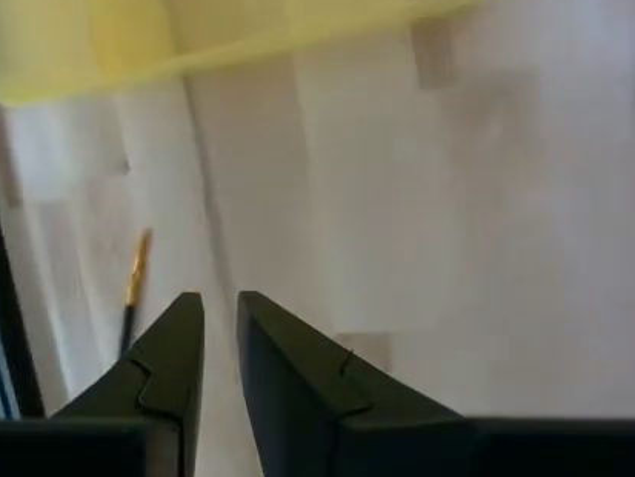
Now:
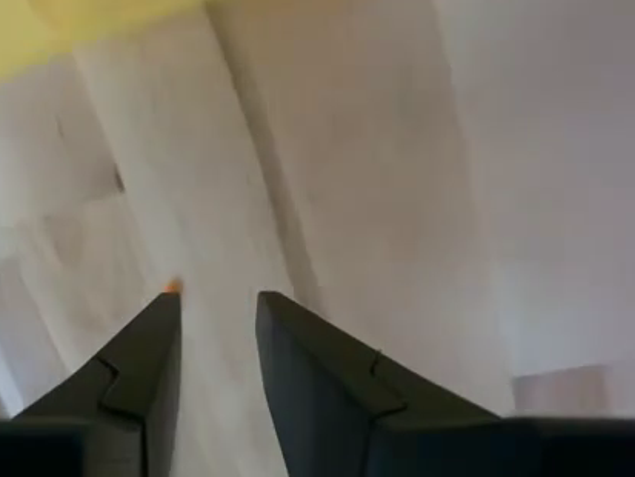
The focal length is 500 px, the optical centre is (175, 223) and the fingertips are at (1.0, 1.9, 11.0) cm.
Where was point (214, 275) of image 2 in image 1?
[170, 230]
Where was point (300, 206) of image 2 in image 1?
[219, 195]
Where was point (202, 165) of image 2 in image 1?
[170, 164]
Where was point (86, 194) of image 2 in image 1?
[108, 171]
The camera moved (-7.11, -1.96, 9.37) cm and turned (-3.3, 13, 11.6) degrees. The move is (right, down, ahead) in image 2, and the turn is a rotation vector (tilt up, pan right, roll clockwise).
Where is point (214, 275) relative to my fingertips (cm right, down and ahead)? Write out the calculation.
Same point in image 1: (170, 230)
Lens distortion: small
Without the rotation = (170, 230) rotated by (3.3, -13, -11.6) degrees = (54, 214)
Shift in x = 54 − 214 = -160 px
Pixels from centre = 54 − 175 = -121 px
Depth = (focal length × move right − pixels from centre × move ahead) ÷ shift = (500 × (-7.11) − (-121) × 9.37) ÷ (-160) = (-3555 − (-1133.77)) ÷ (-160) = -2421.23 ÷ (-160) = 15.1 cm
Right of the camera = (x − centre x) × depth ÷ focal length = (214 − 175) × 15.1 ÷ 500 = 1.2 cm
Down from the camera = (y − centre y) × depth ÷ focal length = (275 − 223) × 15.1 ÷ 500 = 1.6 cm
Offset = (right, down, depth) − fingertips = (1.2, 1.6, 15.1) − (1.0, 1.9, 11.0) = (0.2, -0.3, 4.1) cm
Between the fingers? no
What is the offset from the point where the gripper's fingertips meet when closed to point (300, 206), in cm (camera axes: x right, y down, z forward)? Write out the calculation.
Same point in image 1: (219, 195)
Lens distortion: small
Without the rotation = (219, 195) rotated by (3.3, -13, -11.6) degrees = (96, 169)
Shift in x = 96 − 300 = -204 px
Pixels from centre = 96 − 175 = -79 px
Depth = (focal length × move right − pixels from centre × move ahead) ÷ shift = (500 × (-7.11) − (-79) × 9.37) ÷ (-204) = (-3555 − (-740.23)) ÷ (-204) = -2814.77 ÷ (-204) = 13.8 cm
Right of the camera = (x − centre x) × depth ÷ focal length = (300 − 175) × 13.8 ÷ 500 = 3.5 cm
Down from the camera = (y − centre y) × depth ÷ focal length = (206 − 223) × 13.8 ÷ 500 = -0.5 cm
Offset = (right, down, depth) − fingertips = (3.5, -0.5, 13.8) − (1.0, 1.9, 11.0) = (2.5, -2.4, 2.8) cm
Between the fingers? no
